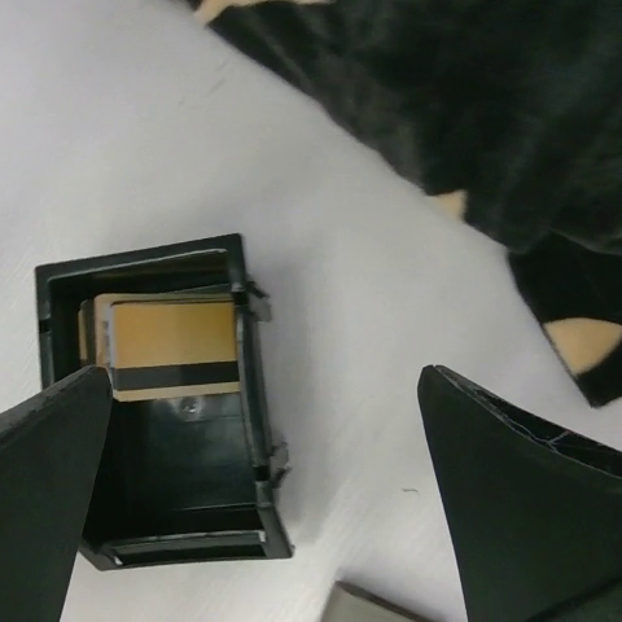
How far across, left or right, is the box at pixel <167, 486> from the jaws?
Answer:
6.3 centimeters left
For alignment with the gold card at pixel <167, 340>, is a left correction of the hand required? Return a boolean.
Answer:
True
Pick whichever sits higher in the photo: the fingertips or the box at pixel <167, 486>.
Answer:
The fingertips
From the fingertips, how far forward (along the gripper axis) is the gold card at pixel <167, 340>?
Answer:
11.1 centimeters
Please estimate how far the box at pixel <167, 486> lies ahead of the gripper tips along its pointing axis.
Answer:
6.0 centimeters
